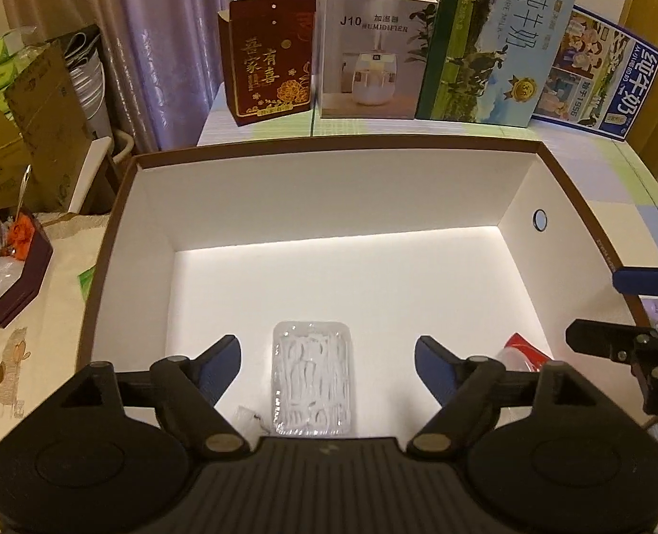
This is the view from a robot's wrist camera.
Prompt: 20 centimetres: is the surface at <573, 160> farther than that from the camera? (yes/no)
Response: yes

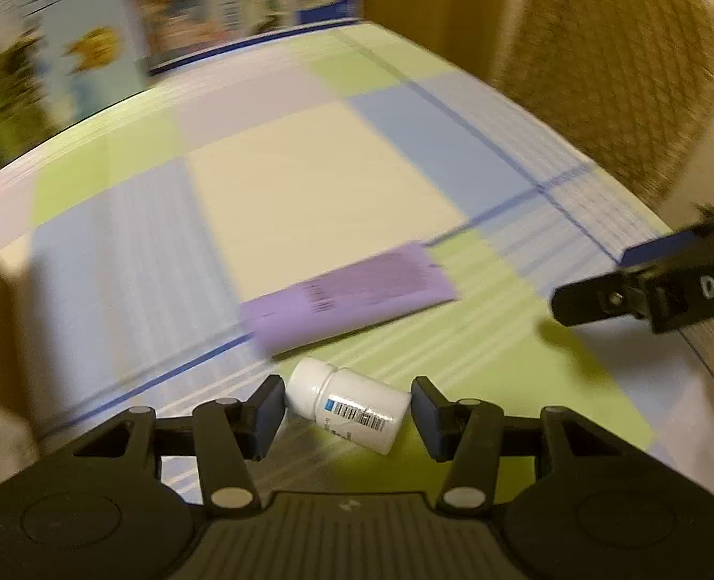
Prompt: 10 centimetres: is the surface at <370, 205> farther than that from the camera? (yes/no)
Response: yes

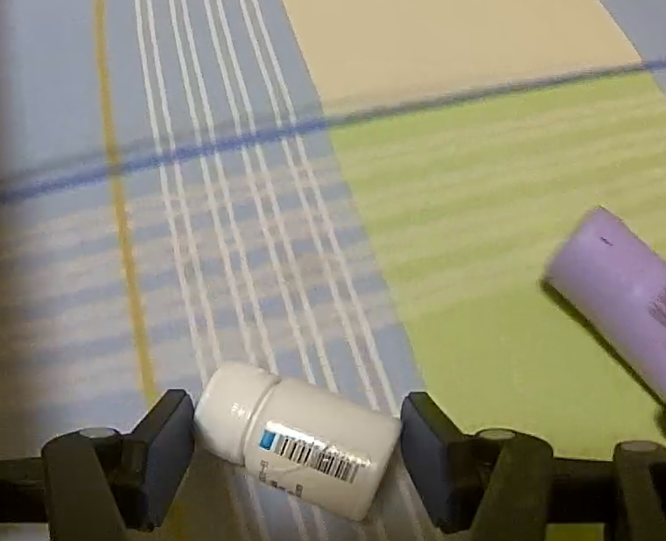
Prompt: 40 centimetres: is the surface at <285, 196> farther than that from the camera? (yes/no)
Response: no

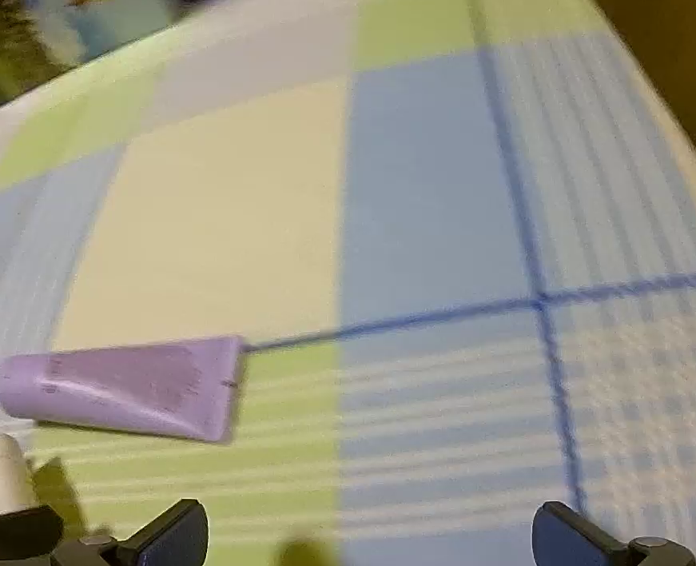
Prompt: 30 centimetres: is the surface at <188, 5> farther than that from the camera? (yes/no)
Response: yes

